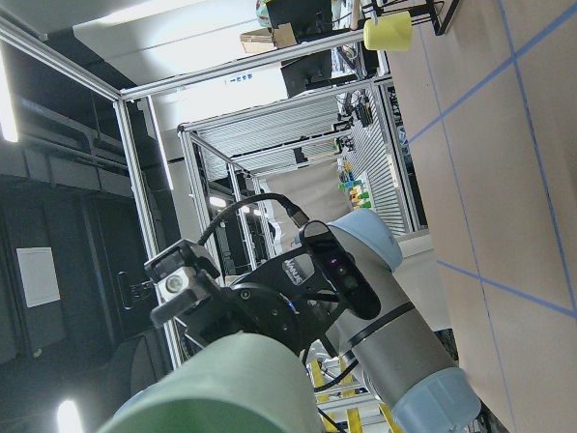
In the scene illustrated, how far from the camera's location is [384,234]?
47.9 cm

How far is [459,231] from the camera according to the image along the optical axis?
1.139 metres

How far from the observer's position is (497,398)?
3.747 feet

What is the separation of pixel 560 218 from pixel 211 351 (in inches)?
25.14

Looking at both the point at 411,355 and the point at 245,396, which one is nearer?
the point at 245,396

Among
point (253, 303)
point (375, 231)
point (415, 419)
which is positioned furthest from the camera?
point (375, 231)

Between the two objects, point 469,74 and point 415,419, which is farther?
point 469,74

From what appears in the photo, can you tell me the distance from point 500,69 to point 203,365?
73.2 cm

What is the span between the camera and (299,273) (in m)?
0.375

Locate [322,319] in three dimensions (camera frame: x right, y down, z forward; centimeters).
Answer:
(2.7, 8.4, 36.3)

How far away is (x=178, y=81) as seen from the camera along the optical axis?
1.641 metres

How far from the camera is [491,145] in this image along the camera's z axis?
828 mm

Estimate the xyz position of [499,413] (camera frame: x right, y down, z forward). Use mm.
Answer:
(541, 505, 1151)

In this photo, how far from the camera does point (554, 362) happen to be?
77.7 cm

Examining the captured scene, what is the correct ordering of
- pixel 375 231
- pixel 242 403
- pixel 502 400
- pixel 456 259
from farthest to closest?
1. pixel 456 259
2. pixel 502 400
3. pixel 375 231
4. pixel 242 403

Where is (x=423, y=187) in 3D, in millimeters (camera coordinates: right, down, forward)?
(425, -93, 1405)

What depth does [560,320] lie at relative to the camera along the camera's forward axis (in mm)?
722

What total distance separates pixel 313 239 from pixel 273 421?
21.8cm

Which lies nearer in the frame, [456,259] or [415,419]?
[415,419]

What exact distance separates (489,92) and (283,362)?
0.741 meters

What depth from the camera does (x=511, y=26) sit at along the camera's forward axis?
65.8 centimetres

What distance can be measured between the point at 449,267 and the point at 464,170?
40.1 centimetres

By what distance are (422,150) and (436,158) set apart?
0.437 feet
